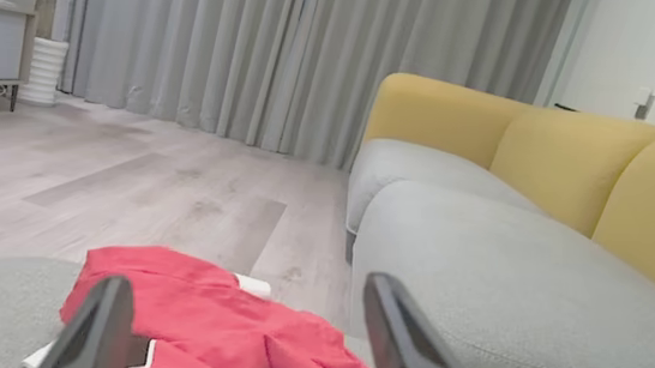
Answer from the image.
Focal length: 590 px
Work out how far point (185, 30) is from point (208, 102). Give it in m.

0.46 meters

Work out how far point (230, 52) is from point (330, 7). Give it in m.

0.65 meters

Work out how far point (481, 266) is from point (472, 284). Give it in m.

0.09 meters

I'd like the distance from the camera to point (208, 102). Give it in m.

3.75 meters

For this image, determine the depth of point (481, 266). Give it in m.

0.92 meters

